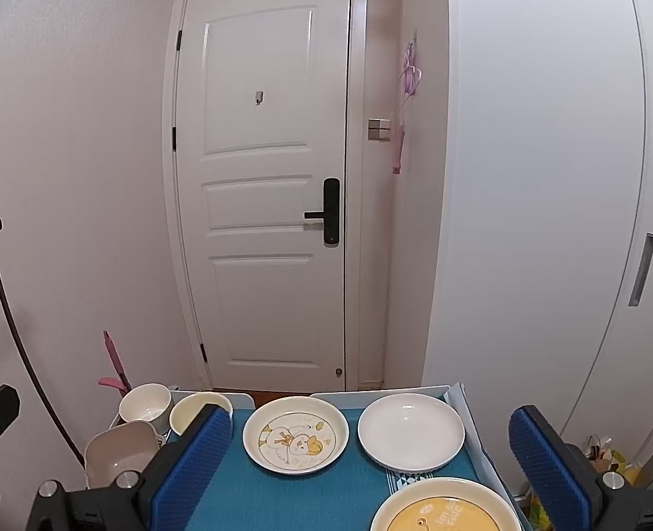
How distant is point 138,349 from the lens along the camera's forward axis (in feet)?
3.900

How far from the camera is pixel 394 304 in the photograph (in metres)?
1.281

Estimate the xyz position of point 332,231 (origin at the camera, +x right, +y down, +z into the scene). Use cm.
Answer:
(2.4, -15.4, 148.0)

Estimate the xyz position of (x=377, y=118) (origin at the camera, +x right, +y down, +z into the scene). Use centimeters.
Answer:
(20.0, -64.0, 132.1)

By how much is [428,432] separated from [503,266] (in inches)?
15.03

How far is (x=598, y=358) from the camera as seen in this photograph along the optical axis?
0.687 meters

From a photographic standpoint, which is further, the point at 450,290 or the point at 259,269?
the point at 259,269

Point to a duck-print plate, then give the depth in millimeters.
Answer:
(295, 443), 517 millimeters

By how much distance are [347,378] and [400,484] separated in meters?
1.341

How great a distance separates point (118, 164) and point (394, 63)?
3.880ft

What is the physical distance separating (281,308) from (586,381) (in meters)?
1.351

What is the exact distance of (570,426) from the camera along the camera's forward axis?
2.548ft

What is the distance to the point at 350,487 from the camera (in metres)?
0.427

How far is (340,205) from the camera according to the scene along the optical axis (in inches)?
56.99

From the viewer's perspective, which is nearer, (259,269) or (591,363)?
(591,363)

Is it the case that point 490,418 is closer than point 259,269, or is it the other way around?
point 490,418

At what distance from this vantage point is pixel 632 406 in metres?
0.730

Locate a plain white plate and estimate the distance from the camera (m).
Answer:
(411, 438), 0.507 m

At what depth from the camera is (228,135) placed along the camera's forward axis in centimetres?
136.6
